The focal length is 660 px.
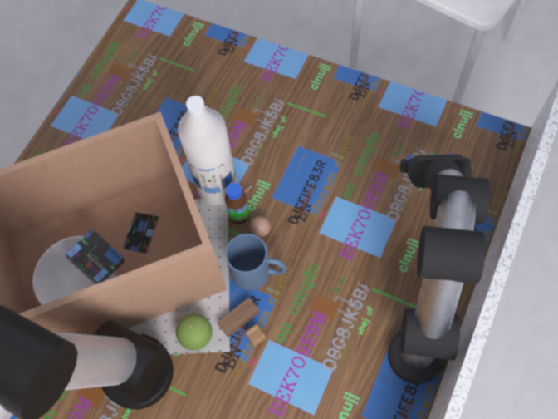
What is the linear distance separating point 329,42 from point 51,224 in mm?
1314

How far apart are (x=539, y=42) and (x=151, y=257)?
5.367 feet

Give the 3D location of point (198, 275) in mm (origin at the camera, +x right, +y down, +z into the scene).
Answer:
(-147, 120, 1192)

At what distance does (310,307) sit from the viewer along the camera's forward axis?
1.290 meters

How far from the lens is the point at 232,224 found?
1373 mm

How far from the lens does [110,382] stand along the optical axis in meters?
1.038

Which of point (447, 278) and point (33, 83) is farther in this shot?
point (33, 83)

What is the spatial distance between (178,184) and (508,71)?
1355 millimetres

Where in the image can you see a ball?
(260, 226)

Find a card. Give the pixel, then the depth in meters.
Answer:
(140, 233), 1.368 meters

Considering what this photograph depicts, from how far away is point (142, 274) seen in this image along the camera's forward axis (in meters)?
1.097

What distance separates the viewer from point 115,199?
4.613 feet

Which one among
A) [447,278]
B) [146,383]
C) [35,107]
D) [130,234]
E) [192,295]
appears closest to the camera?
[447,278]

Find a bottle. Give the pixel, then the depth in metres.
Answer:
(207, 150), 1.194 metres

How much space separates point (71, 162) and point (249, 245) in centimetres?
37.7

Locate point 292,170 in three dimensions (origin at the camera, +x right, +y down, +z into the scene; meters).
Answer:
(0.029, -0.085, 1.424)

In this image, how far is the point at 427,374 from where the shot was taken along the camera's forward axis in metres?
1.192

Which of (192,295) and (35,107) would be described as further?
(35,107)

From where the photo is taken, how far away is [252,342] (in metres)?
1.237

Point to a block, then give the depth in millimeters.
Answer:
(238, 317), 1266 millimeters

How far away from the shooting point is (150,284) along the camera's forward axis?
3.759 ft
